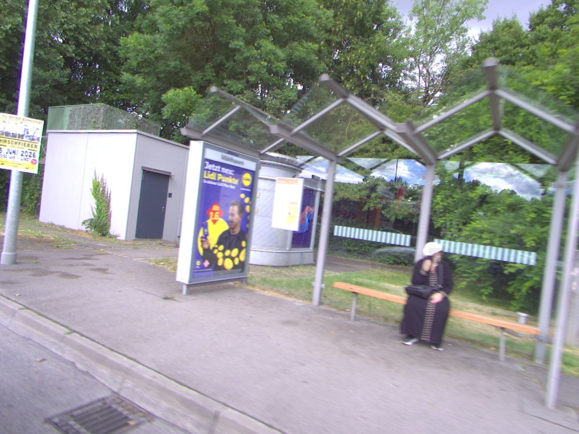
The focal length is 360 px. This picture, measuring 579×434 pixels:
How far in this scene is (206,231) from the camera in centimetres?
546

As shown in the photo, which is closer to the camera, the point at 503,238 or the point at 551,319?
the point at 551,319

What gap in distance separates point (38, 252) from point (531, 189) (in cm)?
1074

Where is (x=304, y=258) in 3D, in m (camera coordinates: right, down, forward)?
(0.45, 1.17, 10.51)

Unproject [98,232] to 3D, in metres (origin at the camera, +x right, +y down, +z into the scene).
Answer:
(-6.20, 0.48, 11.97)

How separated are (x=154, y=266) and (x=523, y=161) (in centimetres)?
861

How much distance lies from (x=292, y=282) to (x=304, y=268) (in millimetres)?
3151

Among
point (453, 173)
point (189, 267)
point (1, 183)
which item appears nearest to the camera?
point (189, 267)

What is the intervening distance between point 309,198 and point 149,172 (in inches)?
217

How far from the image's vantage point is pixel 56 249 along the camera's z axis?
840 cm

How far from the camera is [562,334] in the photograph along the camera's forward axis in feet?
18.1

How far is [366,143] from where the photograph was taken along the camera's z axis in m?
5.43

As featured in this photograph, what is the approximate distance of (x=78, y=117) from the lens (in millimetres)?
14322

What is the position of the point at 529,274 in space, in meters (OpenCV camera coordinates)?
(4.80, 1.11, 6.87)

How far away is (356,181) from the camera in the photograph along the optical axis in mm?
13761

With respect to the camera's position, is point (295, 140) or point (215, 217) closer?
point (295, 140)

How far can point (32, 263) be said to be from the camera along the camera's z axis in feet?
20.9

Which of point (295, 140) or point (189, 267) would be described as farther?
point (189, 267)

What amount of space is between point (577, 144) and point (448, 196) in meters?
7.09

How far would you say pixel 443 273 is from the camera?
14.0ft

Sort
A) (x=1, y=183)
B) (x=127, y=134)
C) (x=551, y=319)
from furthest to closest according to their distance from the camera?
(x=1, y=183), (x=127, y=134), (x=551, y=319)

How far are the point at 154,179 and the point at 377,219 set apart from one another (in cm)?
880

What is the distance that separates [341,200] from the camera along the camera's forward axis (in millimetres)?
14641
